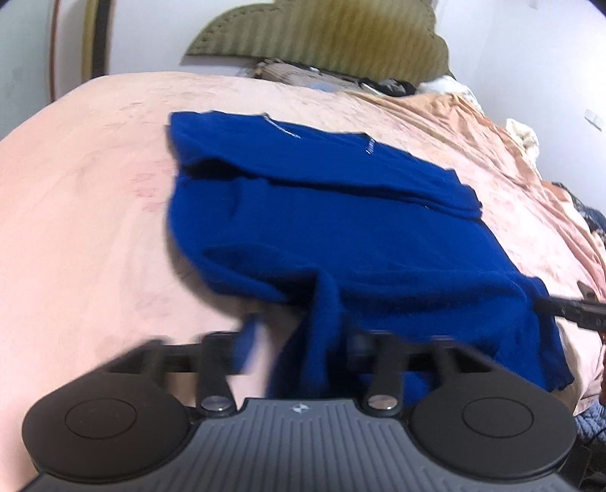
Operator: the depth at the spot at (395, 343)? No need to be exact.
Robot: 9 cm.
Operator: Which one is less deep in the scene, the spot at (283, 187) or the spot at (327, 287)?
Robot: The spot at (327, 287).
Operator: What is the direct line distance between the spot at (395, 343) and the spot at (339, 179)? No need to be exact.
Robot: 24 cm.
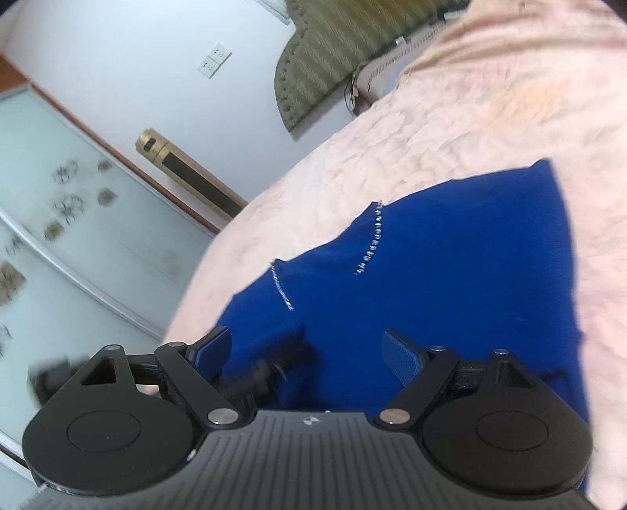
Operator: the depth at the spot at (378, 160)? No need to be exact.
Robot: 40 cm.
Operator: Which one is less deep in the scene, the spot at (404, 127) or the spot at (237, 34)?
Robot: The spot at (404, 127).
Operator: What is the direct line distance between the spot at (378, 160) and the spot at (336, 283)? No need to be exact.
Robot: 20 cm.
